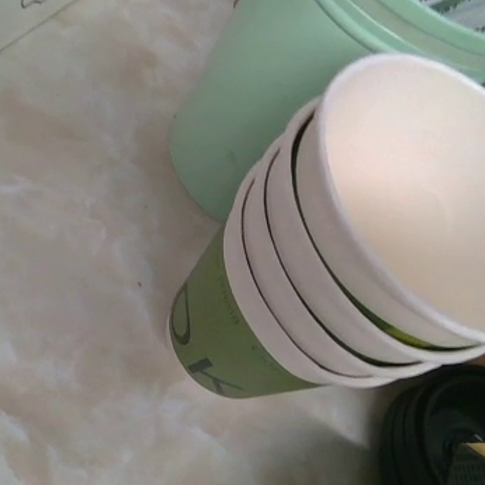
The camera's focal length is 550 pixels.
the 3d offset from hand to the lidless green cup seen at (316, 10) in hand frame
4.9 cm right / 6.9 cm up / 14.8 cm forward
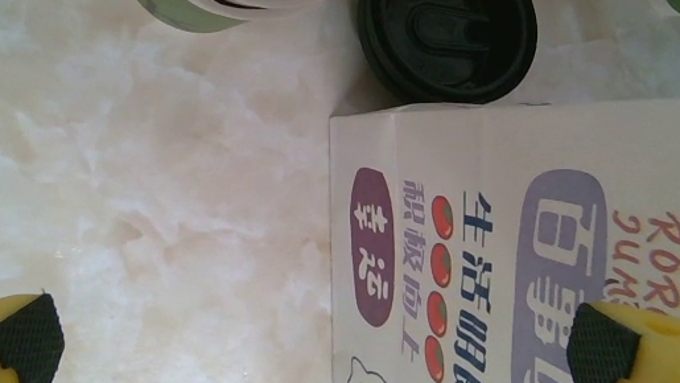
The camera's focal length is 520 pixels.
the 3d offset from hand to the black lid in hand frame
6.7 cm right / 0.9 cm up / 19.4 cm forward
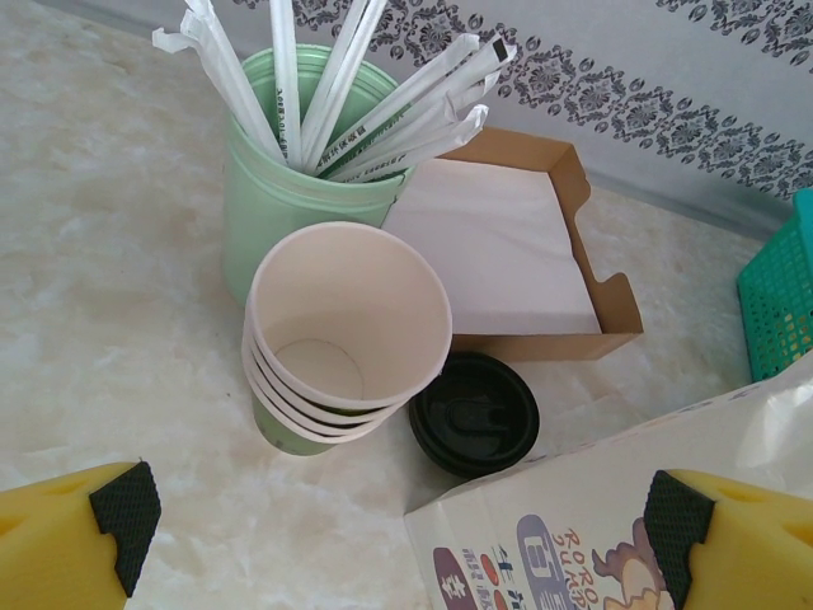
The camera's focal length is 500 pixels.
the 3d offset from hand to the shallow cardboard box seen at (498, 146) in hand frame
9.2 cm right / 0.2 cm up / 42.9 cm forward
